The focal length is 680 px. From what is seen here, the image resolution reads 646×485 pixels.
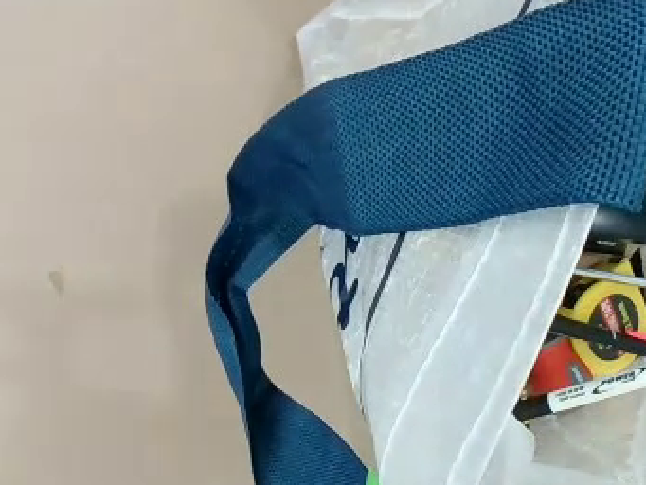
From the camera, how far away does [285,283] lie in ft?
1.198

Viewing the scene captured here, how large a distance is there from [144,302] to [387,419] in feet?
0.882

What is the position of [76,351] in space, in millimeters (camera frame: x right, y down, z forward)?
(-133, 54, 348)

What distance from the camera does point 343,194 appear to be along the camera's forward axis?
11.9cm

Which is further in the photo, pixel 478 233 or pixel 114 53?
pixel 114 53

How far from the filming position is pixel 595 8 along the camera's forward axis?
0.280 ft

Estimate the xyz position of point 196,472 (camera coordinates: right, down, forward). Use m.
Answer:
(-0.071, 0.121, 0.349)

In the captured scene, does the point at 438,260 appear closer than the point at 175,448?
Yes

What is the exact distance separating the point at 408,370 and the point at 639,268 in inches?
7.95

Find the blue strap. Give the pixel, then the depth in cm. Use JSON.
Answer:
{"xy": [459, 124], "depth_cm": 10.2}

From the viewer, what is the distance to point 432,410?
0.330ft

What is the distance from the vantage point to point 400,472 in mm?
102

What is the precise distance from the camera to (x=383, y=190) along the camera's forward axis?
11.2 cm

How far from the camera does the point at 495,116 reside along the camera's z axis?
0.318 ft

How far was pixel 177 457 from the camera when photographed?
0.349 meters

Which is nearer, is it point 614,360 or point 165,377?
point 614,360

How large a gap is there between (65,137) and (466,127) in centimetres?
30.9

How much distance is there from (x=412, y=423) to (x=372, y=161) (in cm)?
4.3
